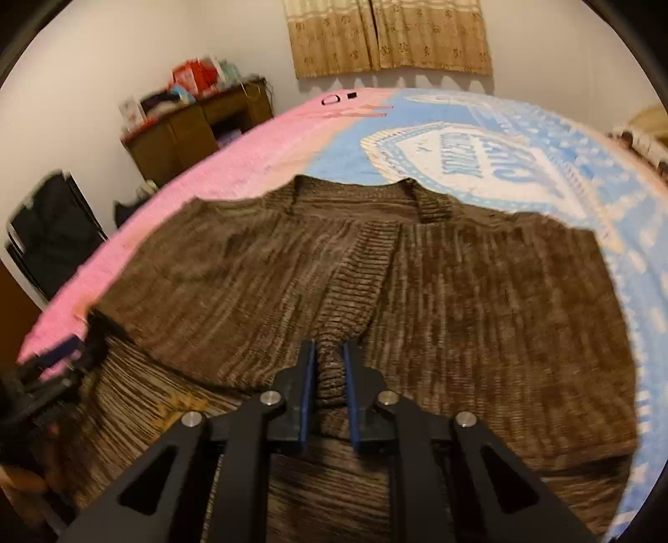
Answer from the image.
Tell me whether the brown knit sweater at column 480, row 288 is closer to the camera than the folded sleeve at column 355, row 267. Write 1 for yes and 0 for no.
1

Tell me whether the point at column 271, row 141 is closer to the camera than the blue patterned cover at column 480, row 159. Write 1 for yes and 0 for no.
0

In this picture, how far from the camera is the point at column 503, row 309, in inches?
Roughly 4.3 inches from the viewpoint.

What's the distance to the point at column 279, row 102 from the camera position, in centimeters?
I'd say 177.3 centimeters.

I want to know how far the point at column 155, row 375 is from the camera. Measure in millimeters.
Approximately 127 millimeters.

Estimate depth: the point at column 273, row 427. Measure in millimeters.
It's 67 millimeters away.

